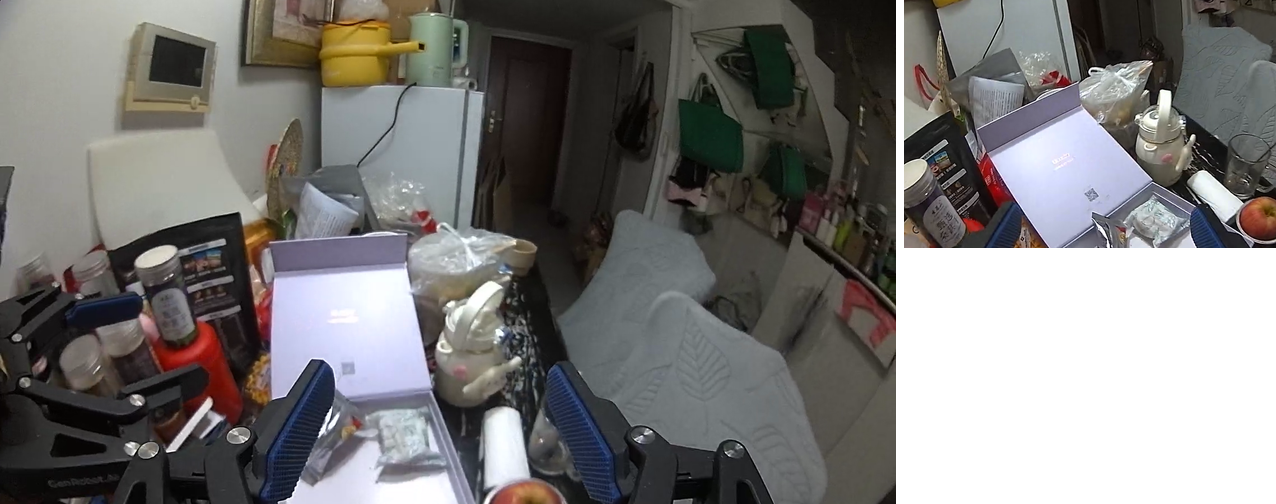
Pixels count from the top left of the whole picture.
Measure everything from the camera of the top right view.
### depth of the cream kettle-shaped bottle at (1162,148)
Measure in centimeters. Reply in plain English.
The cream kettle-shaped bottle at (1162,148) lies at roughly 46.6 cm from the camera.

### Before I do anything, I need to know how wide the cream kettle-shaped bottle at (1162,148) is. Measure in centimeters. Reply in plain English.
Width-wise, the cream kettle-shaped bottle at (1162,148) comes in at 10.6 cm.

